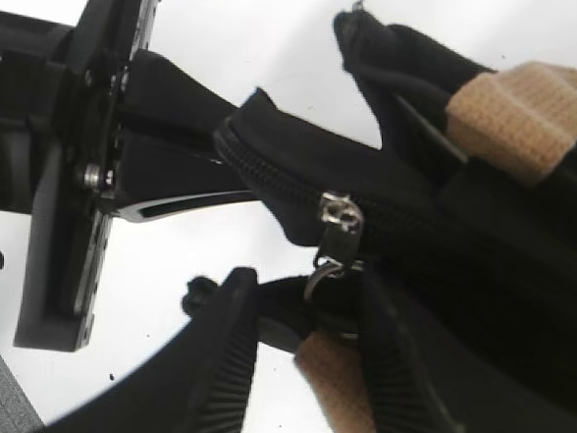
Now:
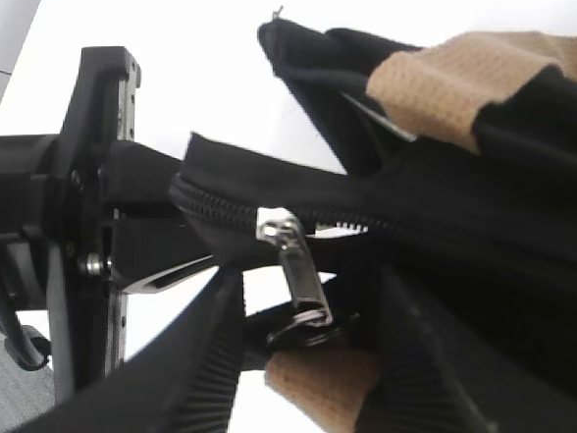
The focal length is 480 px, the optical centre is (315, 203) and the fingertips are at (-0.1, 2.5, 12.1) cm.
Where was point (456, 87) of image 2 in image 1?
[543, 126]
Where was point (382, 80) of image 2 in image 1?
[467, 99]
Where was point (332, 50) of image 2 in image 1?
[395, 49]
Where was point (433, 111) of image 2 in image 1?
[517, 144]
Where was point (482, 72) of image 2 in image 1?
[548, 109]
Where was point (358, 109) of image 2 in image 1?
[409, 113]
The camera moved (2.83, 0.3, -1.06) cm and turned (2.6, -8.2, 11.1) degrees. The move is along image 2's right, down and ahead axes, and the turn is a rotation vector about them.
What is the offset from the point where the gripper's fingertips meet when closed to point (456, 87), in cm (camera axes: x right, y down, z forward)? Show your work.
Same point in image 1: (543, 126)
Lens distortion: small
With the camera's turn undone = (543, 126) rotated by (-2.6, 8.2, -11.1) degrees = (612, 90)
Shift in x = 612 − 456 = 156 px
Pixels from centre = 612 − 315 = 297 px
Depth = (focal length × move right − pixels from centre × move ahead) / shift = (480 × 2.83 − 297 × (-1.06)) / 156 = (1358.4 − (-314.82)) / 156 = 1673.22 / 156 = 10.7 cm
Right of the camera = (x − centre x) × depth / focal length = (456 − 315) × 10.7 / 480 = 3.1 cm
Down from the camera = (y − centre y) × depth / focal length = (87 − 203) × 10.7 / 480 = -2.6 cm
Offset = (right, down, depth) − fingertips = (3.1, -2.6, 10.7) − (-0.1, 2.5, 12.1) = (3.2, -5.1, -1.4) cm
Between the fingers? no
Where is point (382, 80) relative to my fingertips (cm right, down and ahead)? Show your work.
Same point in image 1: (467, 99)
Lens distortion: small
With the camera's turn undone = (467, 99) rotated by (-2.6, 8.2, -11.1) degrees = (522, 81)
Shift in x = 522 − 382 = 140 px
Pixels from centre = 522 − 315 = 207 px
Depth = (focal length × move right − pixels from centre × move ahead) / shift = (480 × 2.83 − 207 × (-1.06)) / 140 = (1358.4 − (-219.42)) / 140 = 1577.82 / 140 = 11.3 cm
Right of the camera = (x − centre x) × depth / focal length = (382 − 315) × 11.3 / 480 = 1.6 cm
Down from the camera = (y − centre y) × depth / focal length = (80 − 203) × 11.3 / 480 = -2.9 cm
Offset = (right, down, depth) − fingertips = (1.6, -2.9, 11.3) − (-0.1, 2.5, 12.1) = (1.7, -5.4, -0.8) cm
Between the fingers? no
